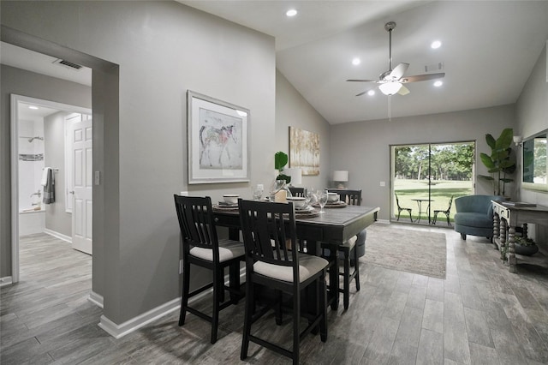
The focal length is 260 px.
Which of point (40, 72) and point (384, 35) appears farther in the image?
point (384, 35)

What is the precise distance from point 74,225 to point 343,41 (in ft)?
17.7

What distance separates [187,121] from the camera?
2533mm

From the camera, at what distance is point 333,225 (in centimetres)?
170

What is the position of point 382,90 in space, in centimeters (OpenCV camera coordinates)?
(162, -138, 388)

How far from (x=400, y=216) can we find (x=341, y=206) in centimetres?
524

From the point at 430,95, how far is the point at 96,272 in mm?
6602

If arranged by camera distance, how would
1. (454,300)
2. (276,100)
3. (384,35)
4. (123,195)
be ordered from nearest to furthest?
(123,195), (454,300), (384,35), (276,100)

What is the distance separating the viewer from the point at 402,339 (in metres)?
1.94

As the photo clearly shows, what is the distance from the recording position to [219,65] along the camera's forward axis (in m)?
2.90

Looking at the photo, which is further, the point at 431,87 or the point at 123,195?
the point at 431,87

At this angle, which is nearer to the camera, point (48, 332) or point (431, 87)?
point (48, 332)

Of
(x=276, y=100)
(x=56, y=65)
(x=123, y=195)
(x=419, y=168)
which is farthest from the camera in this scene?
(x=419, y=168)

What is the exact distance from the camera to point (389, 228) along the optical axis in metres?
6.18

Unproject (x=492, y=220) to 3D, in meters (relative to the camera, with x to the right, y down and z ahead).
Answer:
(3.94, 0.69, 4.66)

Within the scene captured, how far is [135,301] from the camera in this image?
2.12 metres

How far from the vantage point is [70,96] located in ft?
12.0

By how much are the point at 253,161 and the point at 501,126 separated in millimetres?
5832

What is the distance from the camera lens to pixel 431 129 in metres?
6.44

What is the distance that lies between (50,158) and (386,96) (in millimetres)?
7380

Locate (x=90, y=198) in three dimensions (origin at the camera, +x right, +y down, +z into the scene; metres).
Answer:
(-2.85, 0.25, 4.02)

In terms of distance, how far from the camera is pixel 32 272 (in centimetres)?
334

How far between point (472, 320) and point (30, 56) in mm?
5179
